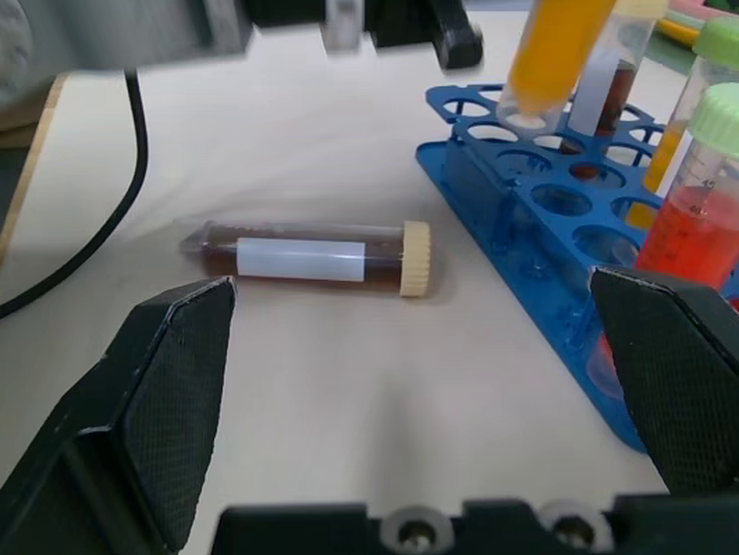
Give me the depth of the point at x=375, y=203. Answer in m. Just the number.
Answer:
0.310
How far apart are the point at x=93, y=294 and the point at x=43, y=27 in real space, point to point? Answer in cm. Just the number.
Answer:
11.9
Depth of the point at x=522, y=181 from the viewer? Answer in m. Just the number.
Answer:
0.255
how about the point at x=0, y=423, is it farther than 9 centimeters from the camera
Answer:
Yes.
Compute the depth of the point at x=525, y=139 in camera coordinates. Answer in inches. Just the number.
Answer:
12.0
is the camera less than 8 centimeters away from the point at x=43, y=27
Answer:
No.
